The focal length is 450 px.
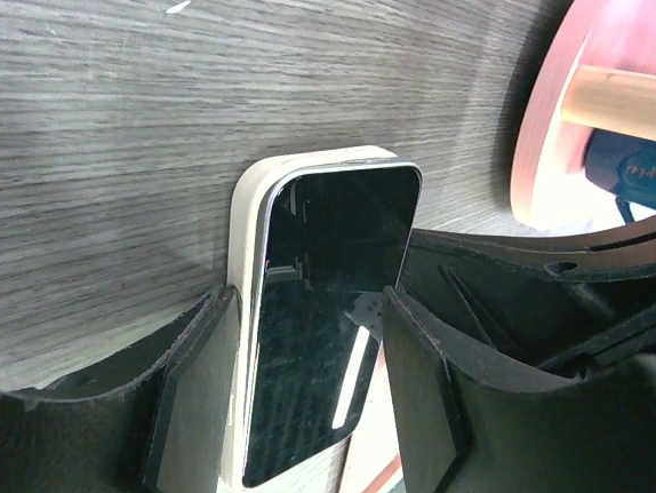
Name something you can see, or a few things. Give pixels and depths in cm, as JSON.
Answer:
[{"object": "cream phone case", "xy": [246, 228], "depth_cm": 13.3}]

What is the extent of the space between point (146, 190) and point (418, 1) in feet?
0.40

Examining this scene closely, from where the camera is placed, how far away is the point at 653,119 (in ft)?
0.71

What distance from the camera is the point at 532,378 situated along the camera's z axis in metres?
0.07

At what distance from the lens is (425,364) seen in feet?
0.30

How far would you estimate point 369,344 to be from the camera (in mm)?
195

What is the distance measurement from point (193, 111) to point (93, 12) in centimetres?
3.2

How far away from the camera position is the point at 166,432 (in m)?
0.07

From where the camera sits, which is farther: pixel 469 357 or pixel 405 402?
pixel 405 402

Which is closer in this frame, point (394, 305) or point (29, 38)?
point (29, 38)

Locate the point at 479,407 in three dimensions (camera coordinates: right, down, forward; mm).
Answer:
(21, 22, 63)

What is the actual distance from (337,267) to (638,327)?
9.5 cm

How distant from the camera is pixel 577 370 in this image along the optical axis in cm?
14.8

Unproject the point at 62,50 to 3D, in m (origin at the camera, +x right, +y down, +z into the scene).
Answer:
(-0.054, -0.040, 0.089)

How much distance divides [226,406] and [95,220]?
6.1cm

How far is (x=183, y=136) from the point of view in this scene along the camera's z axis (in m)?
0.12

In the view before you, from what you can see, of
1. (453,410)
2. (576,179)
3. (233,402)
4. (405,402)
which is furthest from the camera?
(576,179)

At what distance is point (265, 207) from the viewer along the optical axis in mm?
131
